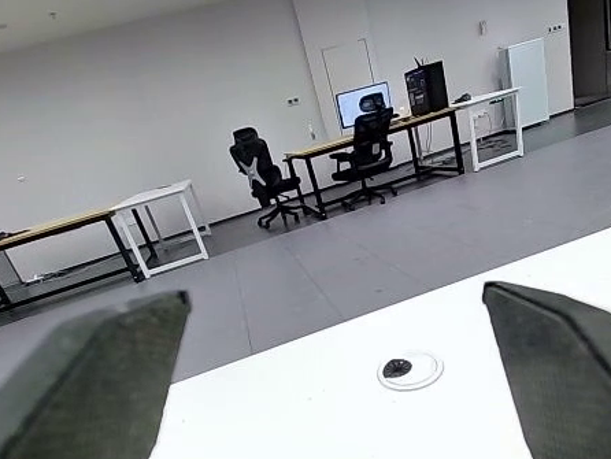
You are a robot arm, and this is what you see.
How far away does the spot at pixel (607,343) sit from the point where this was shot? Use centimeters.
6.1 centimeters.
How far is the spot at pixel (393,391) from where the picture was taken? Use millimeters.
366 millimeters.
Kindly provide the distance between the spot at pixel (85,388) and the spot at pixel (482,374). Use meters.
0.371 meters.
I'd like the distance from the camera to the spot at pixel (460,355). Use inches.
15.4 inches.
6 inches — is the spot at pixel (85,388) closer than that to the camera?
Yes.
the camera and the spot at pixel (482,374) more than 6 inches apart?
Yes.
